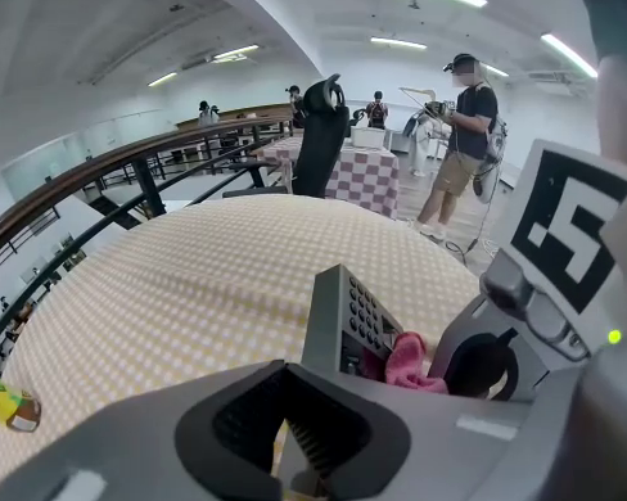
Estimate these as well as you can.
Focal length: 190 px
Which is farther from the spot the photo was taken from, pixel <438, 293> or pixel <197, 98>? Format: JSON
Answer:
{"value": "pixel <197, 98>"}
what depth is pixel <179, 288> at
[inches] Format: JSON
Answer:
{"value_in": 11.0}
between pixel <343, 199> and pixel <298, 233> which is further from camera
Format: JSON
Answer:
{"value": "pixel <343, 199>"}
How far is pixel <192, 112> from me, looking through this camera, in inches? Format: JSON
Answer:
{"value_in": 210.5}
